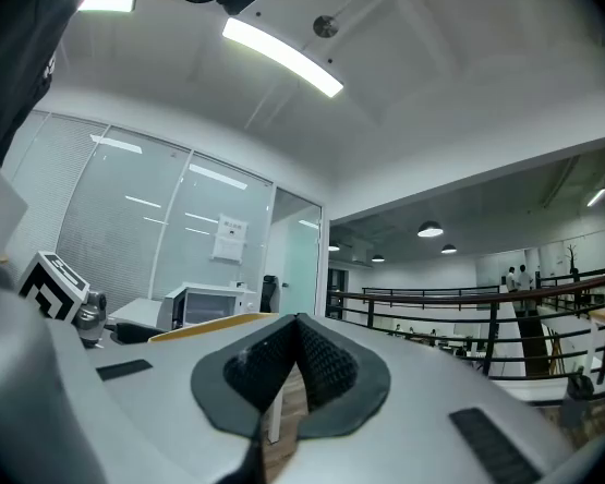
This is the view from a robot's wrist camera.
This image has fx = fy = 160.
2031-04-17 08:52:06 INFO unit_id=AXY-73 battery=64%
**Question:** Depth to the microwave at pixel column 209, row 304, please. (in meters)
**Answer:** 1.01

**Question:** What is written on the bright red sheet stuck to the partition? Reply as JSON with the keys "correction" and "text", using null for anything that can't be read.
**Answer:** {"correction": "The sheet on the partition is white, not bright red.", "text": null}

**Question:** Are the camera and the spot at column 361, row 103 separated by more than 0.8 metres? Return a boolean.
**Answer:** True

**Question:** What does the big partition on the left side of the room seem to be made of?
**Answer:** It seems to be made of glass panels set in thin, light-coloured frames.

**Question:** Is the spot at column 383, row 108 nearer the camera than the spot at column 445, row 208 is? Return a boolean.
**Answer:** True

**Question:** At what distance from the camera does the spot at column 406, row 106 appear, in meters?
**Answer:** 1.74

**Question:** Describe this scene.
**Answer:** This is a wide, fisheye-like view of a bright indoor space with pale walls and ceiling lights, seen past a dark gripper in the foreground. On the left are a partition and some equipment, including a cube with a black and white marker pattern. On the right, railings look out over a more open area with hanging lamps and a few people in the distance.

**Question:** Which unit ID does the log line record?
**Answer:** The log line records the unit ID AXY-73.

